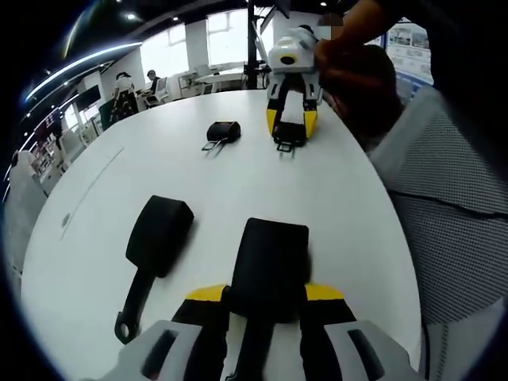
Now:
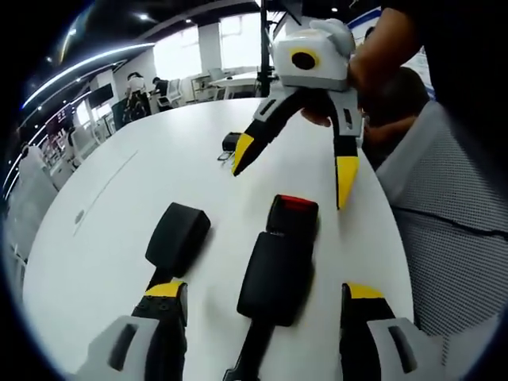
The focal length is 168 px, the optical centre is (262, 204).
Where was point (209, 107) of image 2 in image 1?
[196, 101]
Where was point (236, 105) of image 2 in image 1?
[222, 97]
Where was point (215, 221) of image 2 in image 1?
[199, 213]
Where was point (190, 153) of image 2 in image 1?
[175, 146]
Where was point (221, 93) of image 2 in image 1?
[208, 89]
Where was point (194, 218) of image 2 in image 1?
[175, 210]
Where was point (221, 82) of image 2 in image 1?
[207, 78]
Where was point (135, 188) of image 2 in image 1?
[119, 185]
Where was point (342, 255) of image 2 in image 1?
[340, 244]
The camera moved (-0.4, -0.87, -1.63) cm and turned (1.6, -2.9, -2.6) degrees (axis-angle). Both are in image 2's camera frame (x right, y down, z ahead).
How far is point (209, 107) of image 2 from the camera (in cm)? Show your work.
Match in image 1: (196, 101)
Lens distortion: too large to triangulate
Estimated depth ≈ 55.6 cm
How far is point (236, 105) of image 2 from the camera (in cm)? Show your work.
Match in image 1: (222, 97)
Lens distortion: too large to triangulate
Estimated depth ≈ 54.1 cm
